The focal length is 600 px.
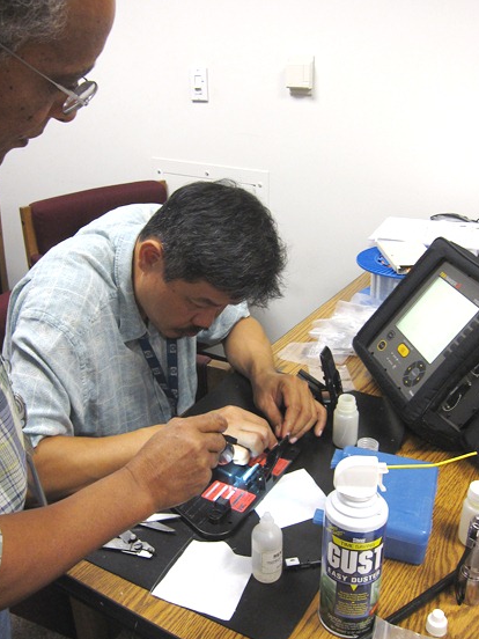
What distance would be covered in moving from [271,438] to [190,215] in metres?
0.43

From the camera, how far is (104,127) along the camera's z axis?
2.59 metres

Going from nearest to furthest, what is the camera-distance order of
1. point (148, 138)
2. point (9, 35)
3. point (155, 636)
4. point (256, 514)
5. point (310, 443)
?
point (9, 35)
point (155, 636)
point (256, 514)
point (310, 443)
point (148, 138)

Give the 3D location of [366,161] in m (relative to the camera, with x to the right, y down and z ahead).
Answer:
(0.43, -0.54, 2.07)

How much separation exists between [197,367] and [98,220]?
0.58 metres

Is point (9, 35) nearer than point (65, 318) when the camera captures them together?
Yes

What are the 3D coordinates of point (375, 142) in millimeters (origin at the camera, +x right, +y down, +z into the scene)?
(458, -596, 2031)

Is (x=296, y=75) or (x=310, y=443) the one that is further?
(x=296, y=75)

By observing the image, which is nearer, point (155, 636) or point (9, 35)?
point (9, 35)

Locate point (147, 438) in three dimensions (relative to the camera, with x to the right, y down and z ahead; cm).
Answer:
(-17, 21, 109)

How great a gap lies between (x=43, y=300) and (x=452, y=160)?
1406mm

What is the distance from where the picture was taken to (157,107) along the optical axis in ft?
7.93

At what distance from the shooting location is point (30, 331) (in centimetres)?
108

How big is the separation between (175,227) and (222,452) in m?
0.41

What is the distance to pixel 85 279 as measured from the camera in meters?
1.18

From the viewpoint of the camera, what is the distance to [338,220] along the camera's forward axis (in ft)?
7.27

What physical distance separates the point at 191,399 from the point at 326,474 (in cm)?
51

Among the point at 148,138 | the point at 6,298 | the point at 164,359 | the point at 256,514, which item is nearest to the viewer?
the point at 256,514

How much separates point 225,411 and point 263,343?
405 millimetres

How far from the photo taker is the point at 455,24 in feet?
5.83

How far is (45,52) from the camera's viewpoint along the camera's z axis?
55 centimetres

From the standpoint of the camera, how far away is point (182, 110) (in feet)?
7.76

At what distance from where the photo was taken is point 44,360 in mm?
1061
